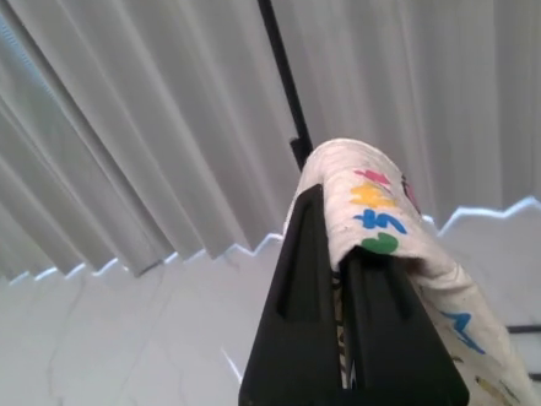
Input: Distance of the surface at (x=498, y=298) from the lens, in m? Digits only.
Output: 1.189
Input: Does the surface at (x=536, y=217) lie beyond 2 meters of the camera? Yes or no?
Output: no
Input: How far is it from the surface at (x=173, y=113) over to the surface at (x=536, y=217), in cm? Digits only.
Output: 138.2
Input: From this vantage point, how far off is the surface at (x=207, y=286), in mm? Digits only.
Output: 1702
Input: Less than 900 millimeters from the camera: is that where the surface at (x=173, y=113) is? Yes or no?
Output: no
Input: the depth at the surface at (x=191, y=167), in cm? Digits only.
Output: 162.9
